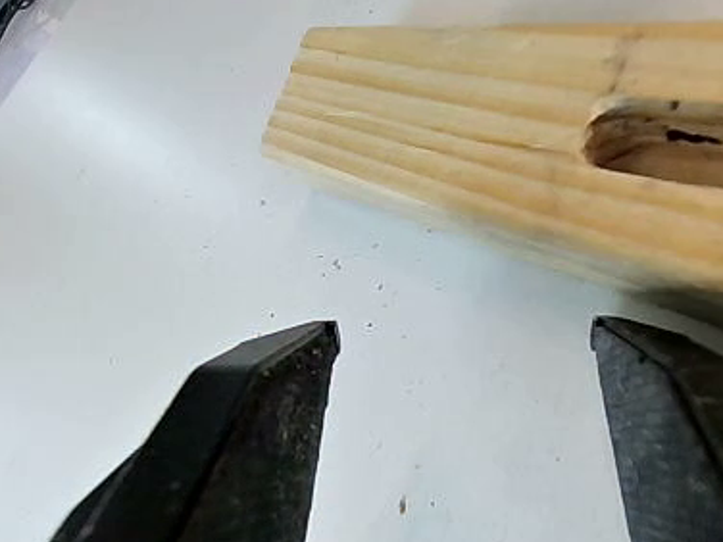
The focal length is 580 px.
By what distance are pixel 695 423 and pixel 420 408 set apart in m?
0.067

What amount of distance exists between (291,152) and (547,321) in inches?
3.32

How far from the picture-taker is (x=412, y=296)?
13.4cm

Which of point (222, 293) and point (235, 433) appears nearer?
point (235, 433)

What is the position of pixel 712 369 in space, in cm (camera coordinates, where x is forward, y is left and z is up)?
(6.5, -4.2, -1.2)

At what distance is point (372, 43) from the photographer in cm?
15.4

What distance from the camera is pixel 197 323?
18.1 cm

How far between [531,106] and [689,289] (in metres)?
0.045

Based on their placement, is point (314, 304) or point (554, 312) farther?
point (314, 304)

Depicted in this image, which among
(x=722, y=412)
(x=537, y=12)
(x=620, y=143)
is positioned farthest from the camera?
(x=537, y=12)

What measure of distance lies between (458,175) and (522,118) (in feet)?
0.051

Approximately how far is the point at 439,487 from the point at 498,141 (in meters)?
0.067

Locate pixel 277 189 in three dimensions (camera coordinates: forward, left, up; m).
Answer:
(0.184, 0.025, 0.025)

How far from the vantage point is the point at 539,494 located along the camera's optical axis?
0.098 meters

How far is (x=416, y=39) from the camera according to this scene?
14.0cm

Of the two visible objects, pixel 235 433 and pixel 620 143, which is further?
pixel 620 143

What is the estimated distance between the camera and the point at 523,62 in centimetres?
11.0

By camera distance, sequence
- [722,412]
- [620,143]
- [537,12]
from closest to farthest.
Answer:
1. [722,412]
2. [620,143]
3. [537,12]

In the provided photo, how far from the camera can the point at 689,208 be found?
7.5 cm

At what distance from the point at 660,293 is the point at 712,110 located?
0.092ft

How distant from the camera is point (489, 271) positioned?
12.1 cm

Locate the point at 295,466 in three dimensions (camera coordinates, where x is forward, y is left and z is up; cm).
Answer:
(8.2, 0.9, -2.7)

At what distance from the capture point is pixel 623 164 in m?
0.092
